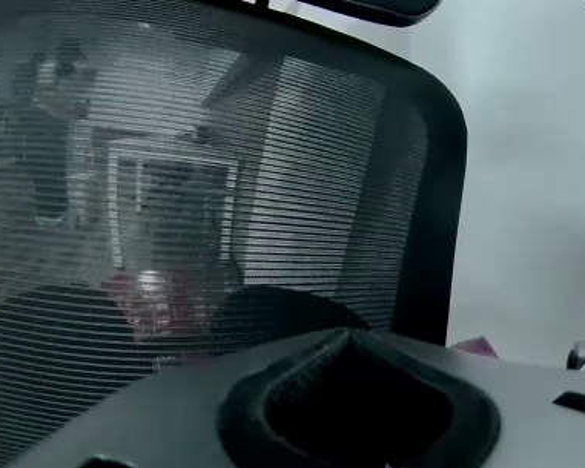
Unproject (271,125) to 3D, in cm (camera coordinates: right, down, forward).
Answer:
(-1.8, -7.9, 16.1)

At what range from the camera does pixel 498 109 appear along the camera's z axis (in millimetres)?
223

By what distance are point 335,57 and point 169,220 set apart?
193 mm

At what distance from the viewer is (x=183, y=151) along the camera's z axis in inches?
6.09

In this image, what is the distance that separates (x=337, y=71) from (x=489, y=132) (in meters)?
0.25

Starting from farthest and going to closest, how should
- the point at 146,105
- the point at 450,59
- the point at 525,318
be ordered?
the point at 450,59 → the point at 525,318 → the point at 146,105

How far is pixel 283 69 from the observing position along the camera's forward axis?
0.542 ft

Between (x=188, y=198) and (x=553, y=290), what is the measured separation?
1.303ft

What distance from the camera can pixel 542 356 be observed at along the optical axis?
0.560 feet

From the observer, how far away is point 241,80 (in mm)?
160

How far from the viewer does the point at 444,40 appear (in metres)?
0.28

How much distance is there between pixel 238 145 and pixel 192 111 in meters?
0.04

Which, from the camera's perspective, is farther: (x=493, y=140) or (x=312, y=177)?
(x=493, y=140)

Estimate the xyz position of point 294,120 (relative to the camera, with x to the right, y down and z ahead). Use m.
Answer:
(-0.001, -0.086, 0.165)

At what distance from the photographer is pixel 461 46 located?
0.26 meters

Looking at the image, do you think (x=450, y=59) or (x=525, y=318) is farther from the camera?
(x=450, y=59)

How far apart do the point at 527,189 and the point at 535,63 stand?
19.7cm

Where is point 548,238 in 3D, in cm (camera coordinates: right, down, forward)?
(31.0, 1.2, 17.7)

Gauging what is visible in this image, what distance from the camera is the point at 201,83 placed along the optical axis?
157mm

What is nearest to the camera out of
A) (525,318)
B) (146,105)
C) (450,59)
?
(146,105)

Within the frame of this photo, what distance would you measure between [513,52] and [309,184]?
392 mm

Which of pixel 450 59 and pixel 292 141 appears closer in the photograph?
pixel 292 141

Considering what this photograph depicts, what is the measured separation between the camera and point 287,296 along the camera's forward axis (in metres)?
0.16
